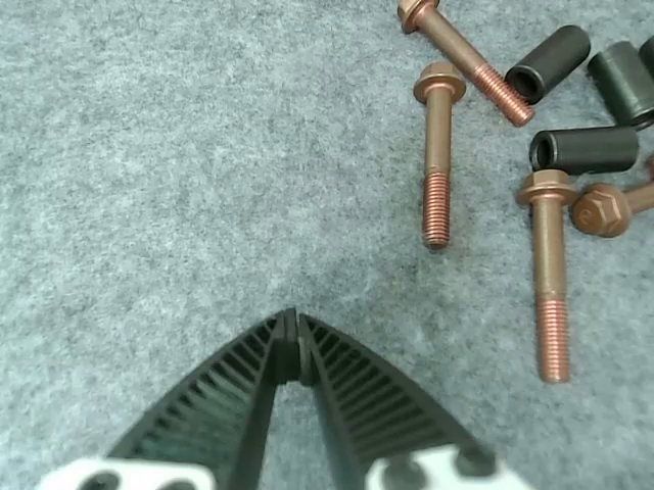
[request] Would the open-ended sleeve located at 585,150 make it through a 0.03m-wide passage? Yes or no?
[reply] yes
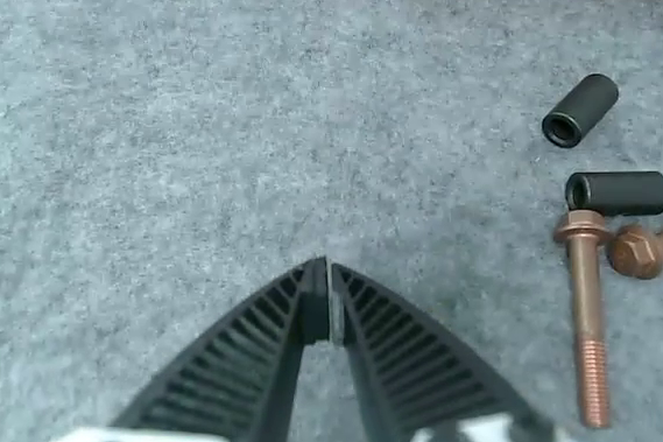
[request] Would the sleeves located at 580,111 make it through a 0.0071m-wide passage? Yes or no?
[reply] no
